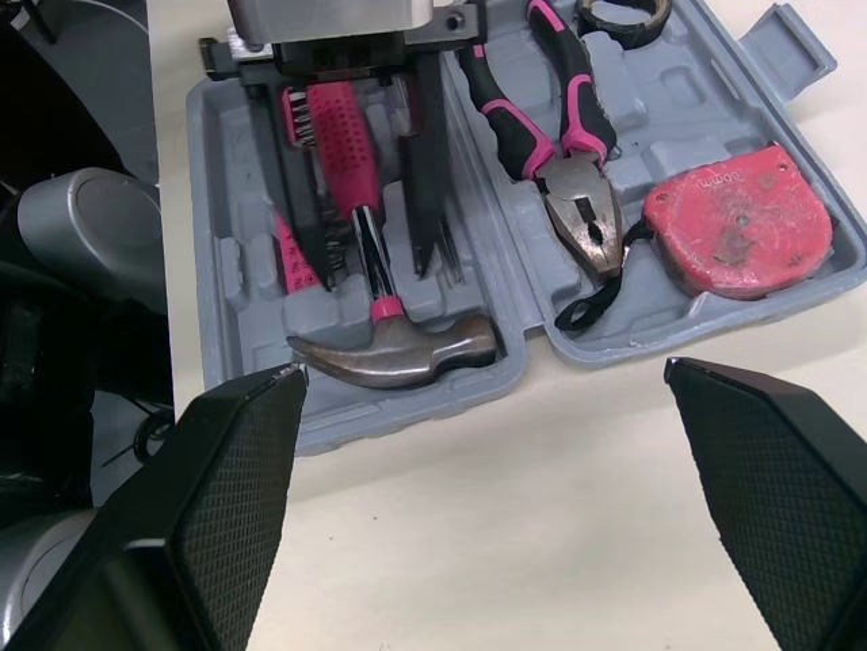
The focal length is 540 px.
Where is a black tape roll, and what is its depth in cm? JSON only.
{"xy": [637, 34], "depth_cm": 24.6}
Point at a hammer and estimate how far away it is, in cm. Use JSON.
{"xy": [404, 356], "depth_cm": 19.6}
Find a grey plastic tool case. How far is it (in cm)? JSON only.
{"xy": [696, 98], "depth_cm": 23.2}
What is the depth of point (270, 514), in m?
0.081
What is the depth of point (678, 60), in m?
0.243
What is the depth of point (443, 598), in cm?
17.5
